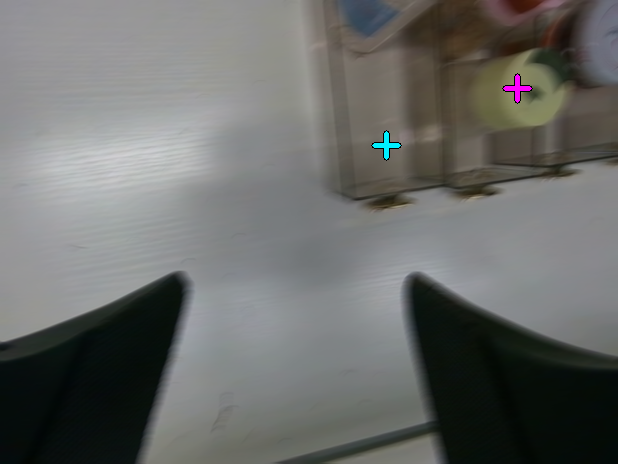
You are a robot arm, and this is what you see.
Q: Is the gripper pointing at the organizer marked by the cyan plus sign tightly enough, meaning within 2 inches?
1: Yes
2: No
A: 2
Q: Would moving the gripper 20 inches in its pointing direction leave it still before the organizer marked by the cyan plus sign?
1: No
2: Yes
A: 1
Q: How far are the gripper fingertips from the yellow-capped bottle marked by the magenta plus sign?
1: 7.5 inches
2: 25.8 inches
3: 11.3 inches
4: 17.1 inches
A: 1
